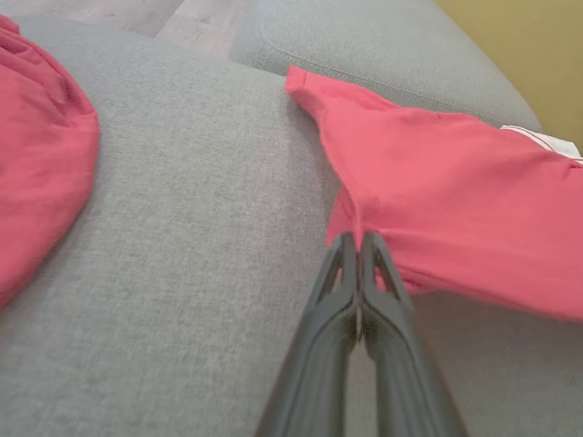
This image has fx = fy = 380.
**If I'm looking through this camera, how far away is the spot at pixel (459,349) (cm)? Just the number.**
18

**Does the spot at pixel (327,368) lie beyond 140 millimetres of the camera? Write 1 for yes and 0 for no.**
0

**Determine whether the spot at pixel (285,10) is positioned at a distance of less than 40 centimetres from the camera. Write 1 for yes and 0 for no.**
0

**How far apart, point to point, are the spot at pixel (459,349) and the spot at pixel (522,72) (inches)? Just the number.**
33

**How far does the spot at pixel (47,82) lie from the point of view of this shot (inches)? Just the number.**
9

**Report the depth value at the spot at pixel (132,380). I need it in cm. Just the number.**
15

